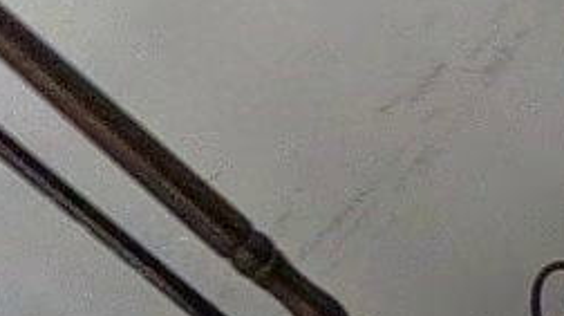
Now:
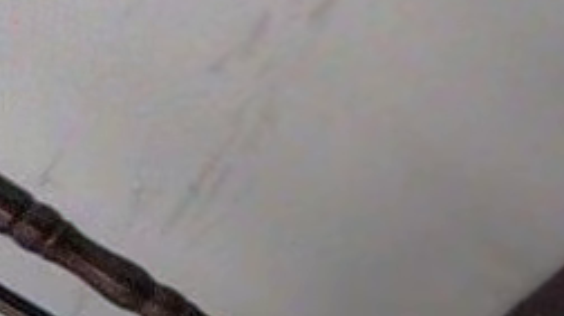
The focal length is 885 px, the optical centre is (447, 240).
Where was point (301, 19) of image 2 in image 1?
[474, 72]
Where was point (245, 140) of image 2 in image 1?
[397, 179]
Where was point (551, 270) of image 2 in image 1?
out of view
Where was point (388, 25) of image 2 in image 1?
[557, 88]
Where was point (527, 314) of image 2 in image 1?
out of view
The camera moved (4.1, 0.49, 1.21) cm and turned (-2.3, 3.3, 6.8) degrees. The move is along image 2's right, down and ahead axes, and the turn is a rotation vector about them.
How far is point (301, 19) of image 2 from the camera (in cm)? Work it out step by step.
In image 1: (474, 72)
Lens distortion: small
Without the rotation = (474, 72) rotated by (2.3, -3.3, -6.8) degrees = (401, 36)
Disparity in x = 401 - 301 = 100 px
Pixels from centre = 401 - 447 = -46 px
Depth = (focal length × move right - pixels from centre × move ahead) / disparity = (885 × 4.1 - (-46) × 1.21) / 100 = (3628.5 - (-55.66)) / 100 = 3684.16 / 100 = 36.8 cm
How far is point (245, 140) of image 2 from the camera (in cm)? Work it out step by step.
In image 1: (397, 179)
Lens distortion: small
Without the rotation = (397, 179) rotated by (2.3, -3.3, -6.8) degrees = (336, 152)
Disparity in x = 336 - 245 = 91 px
Pixels from centre = 336 - 447 = -111 px
Depth = (focal length × move right - pixels from centre × move ahead) / disparity = (885 × 4.1 - (-111) × 1.21) / 91 = (3628.5 - (-134.31)) / 91 = 3762.81 / 91 = 41.3 cm
